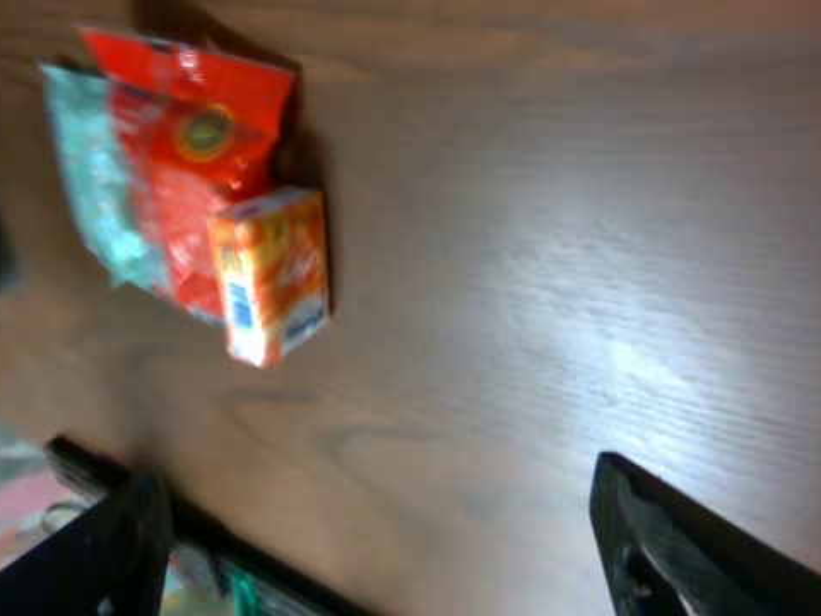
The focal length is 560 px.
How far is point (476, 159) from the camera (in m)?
0.217
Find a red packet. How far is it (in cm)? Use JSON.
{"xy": [197, 100], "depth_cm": 26.0}
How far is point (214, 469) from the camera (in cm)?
46.9
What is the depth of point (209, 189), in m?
0.257
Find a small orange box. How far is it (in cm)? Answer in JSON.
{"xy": [265, 233], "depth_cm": 24.1}
